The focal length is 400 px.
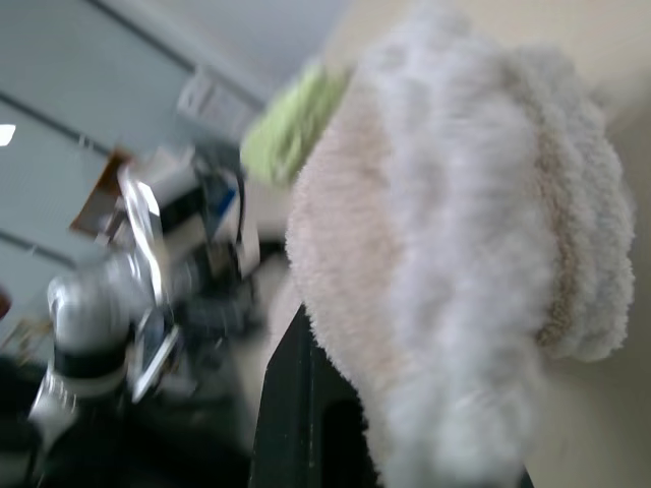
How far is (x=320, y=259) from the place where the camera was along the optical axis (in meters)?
0.063

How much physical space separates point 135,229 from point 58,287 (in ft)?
0.380

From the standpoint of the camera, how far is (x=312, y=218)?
0.066m

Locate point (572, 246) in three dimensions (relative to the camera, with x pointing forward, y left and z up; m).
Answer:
(0.067, -0.042, 0.000)

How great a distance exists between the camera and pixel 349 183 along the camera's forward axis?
0.209 feet

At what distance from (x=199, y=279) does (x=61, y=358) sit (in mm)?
165

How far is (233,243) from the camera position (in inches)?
11.50

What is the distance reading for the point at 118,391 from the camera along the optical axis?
371mm

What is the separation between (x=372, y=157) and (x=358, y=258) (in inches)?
0.64

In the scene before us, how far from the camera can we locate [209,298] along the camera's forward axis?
0.261m

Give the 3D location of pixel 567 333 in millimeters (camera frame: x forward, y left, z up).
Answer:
(71, -44, -16)

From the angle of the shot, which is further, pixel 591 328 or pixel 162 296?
pixel 162 296

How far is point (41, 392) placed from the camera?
1.204 feet

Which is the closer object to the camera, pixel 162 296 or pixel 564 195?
pixel 564 195

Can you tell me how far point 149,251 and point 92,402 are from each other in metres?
0.204

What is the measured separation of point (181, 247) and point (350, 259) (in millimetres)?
218

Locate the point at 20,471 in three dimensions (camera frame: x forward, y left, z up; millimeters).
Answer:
(343, 258, -196)

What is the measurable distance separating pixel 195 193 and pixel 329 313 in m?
0.216

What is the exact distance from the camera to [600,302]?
0.071 metres

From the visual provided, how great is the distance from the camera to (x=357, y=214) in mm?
62

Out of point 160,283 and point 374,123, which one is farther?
point 160,283
